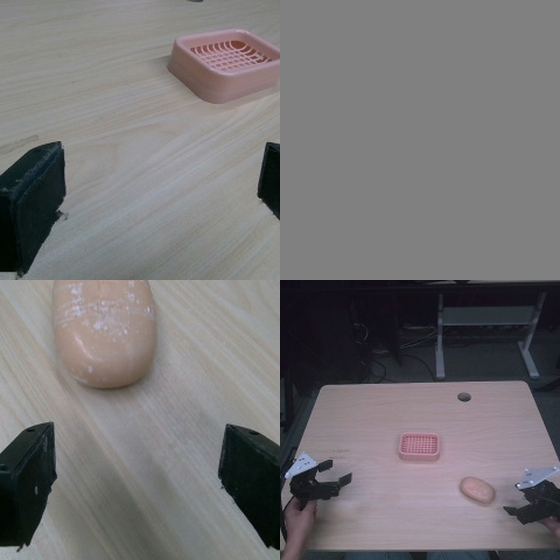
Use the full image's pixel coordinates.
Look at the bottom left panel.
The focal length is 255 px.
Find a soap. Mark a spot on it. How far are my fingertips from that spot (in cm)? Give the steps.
Where the fingertips would meet: at (132, 434), depth ≈ 11.2 cm
Soap: at (105, 329), depth ≈ 12.9 cm
Forward = object depth - fingertip depth = 12.9 - 11.2 = 1.7 cm
Right of the fingertips ≈ -1.2 cm
Down from the fingertips ≈ -5.2 cm
Total distance = sqrt(forward^2 + right^2 + down^2) = sqrt(1.7^2 + (-1.2)^2 + (-5.2)^2) = 5.6 cm
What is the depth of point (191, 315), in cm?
16.6
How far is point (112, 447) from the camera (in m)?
0.140
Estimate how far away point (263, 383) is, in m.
0.155
